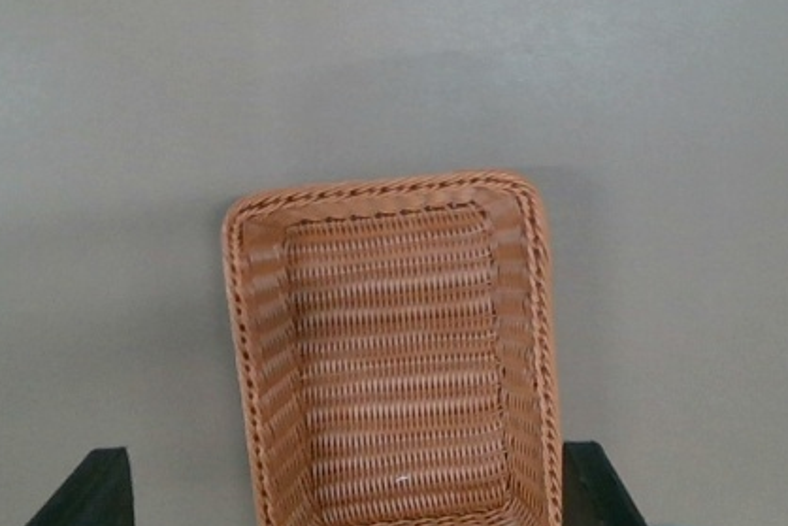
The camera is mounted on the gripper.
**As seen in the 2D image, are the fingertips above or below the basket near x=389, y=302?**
Below.

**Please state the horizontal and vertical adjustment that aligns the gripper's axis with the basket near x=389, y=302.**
Right: 0.9 cm, down: 8.4 cm.

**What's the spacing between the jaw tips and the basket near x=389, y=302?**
About 44.8 cm.

